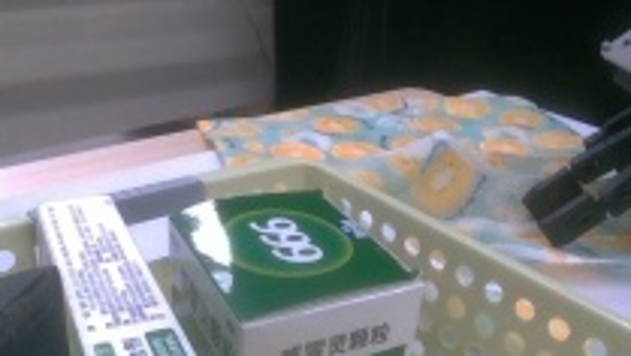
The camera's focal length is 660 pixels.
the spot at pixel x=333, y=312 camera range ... 234 millimetres
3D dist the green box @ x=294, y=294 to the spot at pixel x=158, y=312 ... 59 millimetres
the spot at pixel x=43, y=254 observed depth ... 233 millimetres
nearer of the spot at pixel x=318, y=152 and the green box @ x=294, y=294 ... The green box @ x=294, y=294
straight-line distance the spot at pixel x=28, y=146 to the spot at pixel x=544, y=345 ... 1561 millimetres
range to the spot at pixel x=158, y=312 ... 190 millimetres
